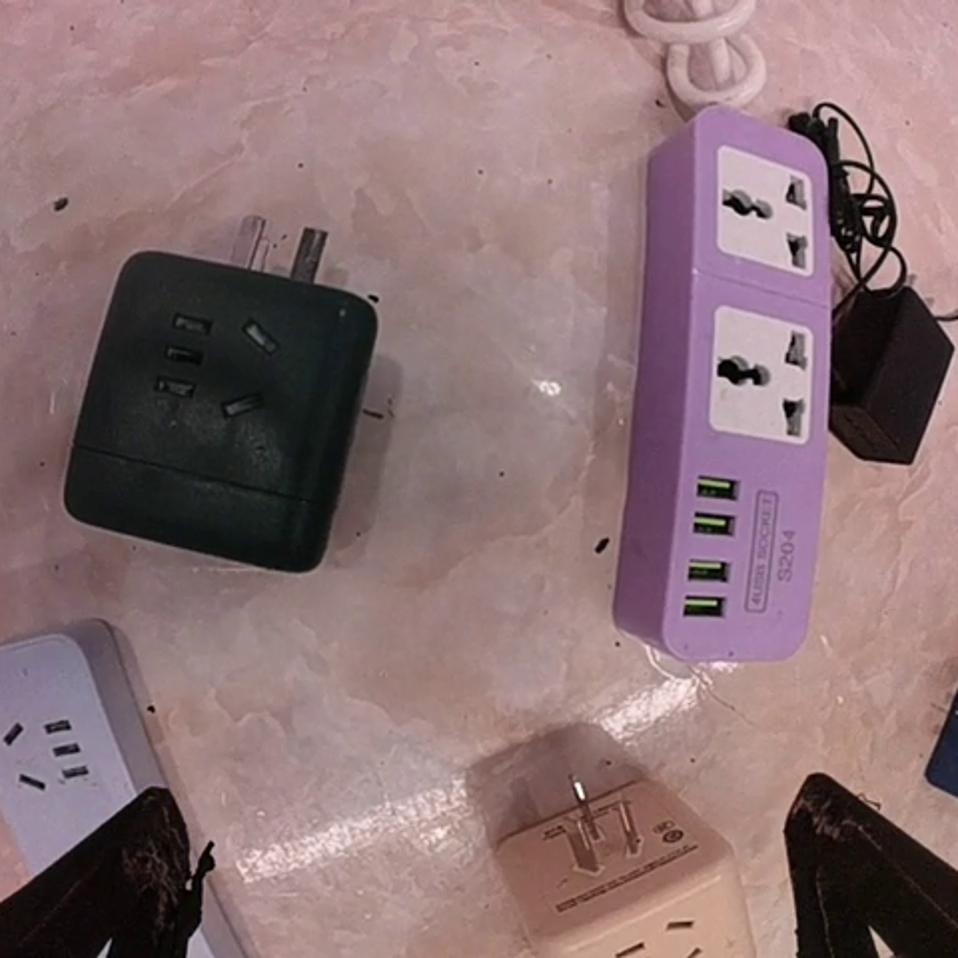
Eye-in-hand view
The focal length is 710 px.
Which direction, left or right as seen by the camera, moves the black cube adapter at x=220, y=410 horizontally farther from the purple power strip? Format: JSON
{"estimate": "left"}
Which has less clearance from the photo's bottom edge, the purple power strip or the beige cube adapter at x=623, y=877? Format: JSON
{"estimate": "the beige cube adapter"}
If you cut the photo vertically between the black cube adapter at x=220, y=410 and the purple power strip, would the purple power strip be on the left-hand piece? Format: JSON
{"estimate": "no"}
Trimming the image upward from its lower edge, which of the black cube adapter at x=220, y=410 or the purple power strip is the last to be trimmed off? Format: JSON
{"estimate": "the black cube adapter"}
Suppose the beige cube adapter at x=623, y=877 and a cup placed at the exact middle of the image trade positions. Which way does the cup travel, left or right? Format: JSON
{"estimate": "right"}
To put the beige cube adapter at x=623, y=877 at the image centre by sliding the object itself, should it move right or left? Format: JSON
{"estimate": "left"}
